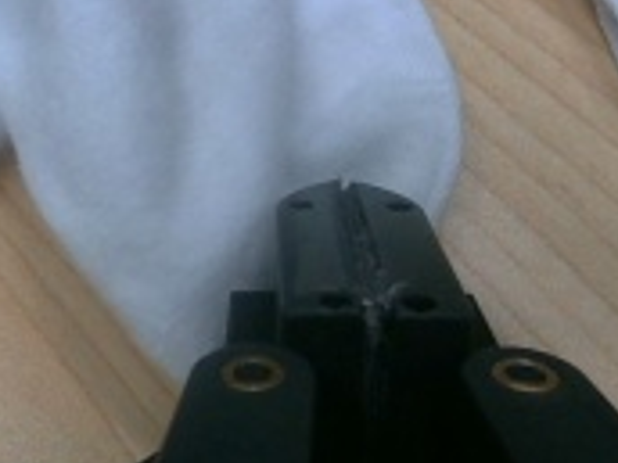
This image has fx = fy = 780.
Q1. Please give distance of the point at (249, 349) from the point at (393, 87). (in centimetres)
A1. About 4.8 cm apart.

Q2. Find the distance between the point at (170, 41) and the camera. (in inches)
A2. Its depth is about 4.0 in.

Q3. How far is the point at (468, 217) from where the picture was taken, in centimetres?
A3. It's 12.1 cm away.

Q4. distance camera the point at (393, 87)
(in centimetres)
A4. 10.7 cm, roughly.

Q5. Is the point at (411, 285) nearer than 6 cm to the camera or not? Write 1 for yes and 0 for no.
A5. 0

